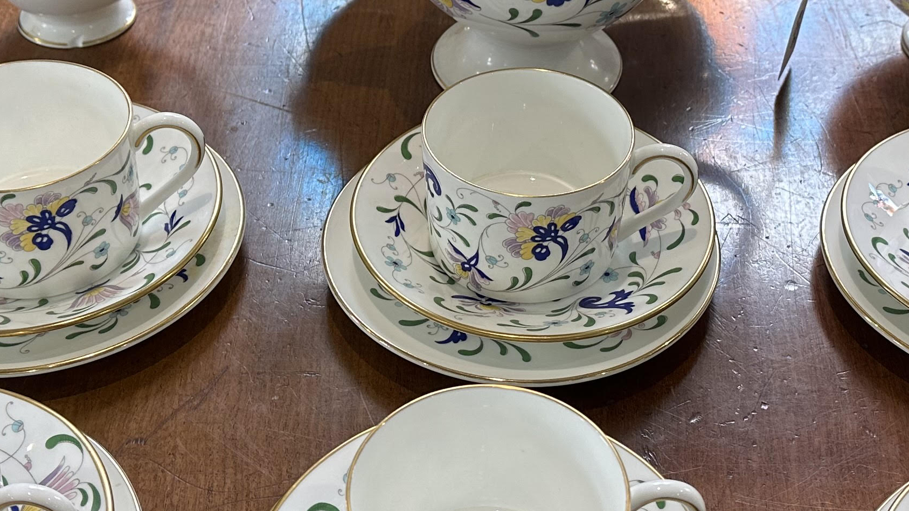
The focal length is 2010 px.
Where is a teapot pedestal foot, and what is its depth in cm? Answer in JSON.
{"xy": [525, 55], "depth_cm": 88.5}
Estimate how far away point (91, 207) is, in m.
0.752
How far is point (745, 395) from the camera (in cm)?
75.1
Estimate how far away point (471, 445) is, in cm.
66.8
